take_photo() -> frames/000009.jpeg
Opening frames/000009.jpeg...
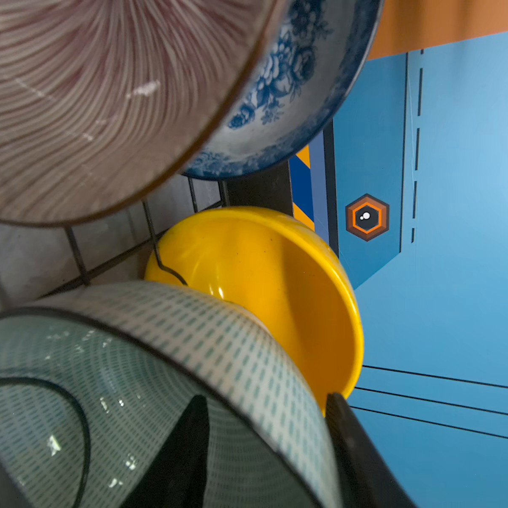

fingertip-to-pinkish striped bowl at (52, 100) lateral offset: 6 cm left
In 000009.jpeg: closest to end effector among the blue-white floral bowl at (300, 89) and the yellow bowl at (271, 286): The yellow bowl
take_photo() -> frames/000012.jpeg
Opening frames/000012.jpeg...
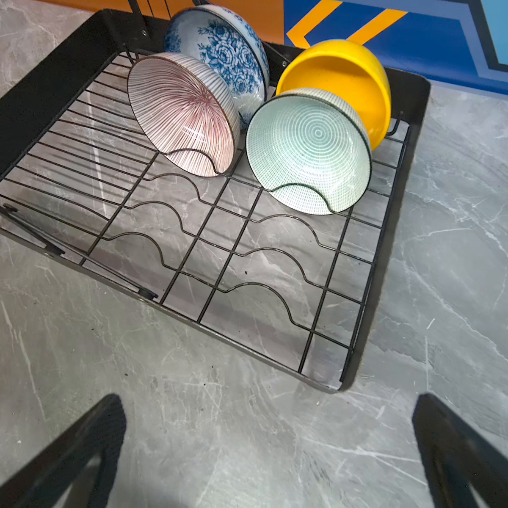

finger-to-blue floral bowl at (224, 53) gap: 35 cm
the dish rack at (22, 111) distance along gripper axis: 28 cm
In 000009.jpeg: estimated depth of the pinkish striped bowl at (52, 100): 8 cm
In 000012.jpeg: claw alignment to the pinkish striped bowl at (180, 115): 10 cm left and 7 cm up
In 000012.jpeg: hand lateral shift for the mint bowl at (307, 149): 4 cm right
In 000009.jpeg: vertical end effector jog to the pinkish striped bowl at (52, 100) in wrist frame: 9 cm up
